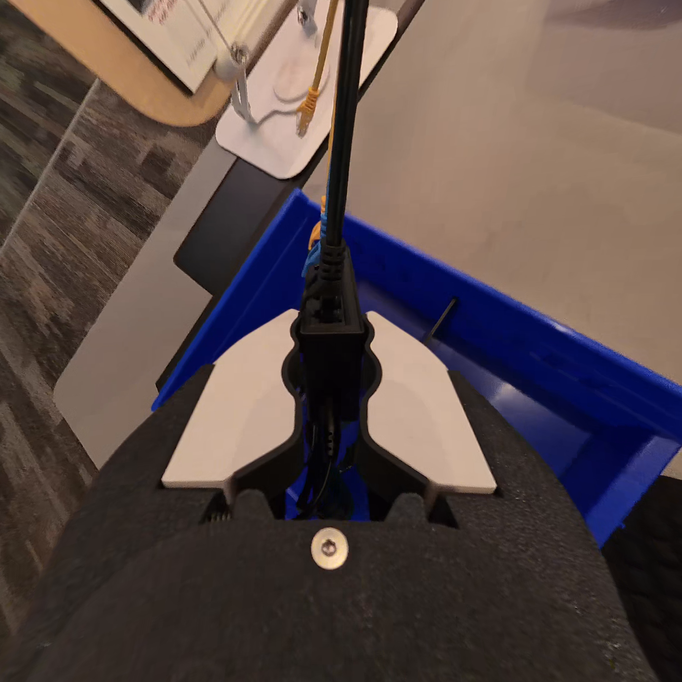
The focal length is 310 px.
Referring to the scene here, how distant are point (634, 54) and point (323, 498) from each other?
1.406ft

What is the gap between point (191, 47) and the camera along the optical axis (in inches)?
8.36

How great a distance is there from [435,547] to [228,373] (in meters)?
0.067

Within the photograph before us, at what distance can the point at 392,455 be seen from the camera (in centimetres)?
6.9

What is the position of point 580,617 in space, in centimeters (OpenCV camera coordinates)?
(3.6, 4.1, 4.8)

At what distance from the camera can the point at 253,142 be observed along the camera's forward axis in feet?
1.257

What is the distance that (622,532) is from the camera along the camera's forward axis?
21.2 cm

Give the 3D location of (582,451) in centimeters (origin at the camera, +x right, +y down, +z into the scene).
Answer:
(18.1, 8.2, 23.7)

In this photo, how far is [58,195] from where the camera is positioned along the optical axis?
70.76 inches

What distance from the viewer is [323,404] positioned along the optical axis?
12.7 cm

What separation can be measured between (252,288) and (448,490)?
0.738 feet

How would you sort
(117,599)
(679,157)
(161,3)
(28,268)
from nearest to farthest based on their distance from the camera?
(117,599) → (161,3) → (679,157) → (28,268)

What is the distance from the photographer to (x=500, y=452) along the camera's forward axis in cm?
7.2

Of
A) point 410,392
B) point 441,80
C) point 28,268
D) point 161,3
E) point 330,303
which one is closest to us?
point 410,392

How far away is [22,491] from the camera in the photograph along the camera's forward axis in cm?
151.7

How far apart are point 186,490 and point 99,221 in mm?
2141

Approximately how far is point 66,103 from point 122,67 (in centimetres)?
276.0

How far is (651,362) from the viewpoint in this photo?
0.769 feet

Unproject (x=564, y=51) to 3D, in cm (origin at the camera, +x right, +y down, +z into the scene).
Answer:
(20.7, -27.0, 28.4)

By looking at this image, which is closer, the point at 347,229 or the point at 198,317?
the point at 347,229

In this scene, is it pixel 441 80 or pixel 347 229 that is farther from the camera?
pixel 441 80

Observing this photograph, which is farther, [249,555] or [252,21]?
[252,21]

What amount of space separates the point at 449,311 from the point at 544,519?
16.9 centimetres
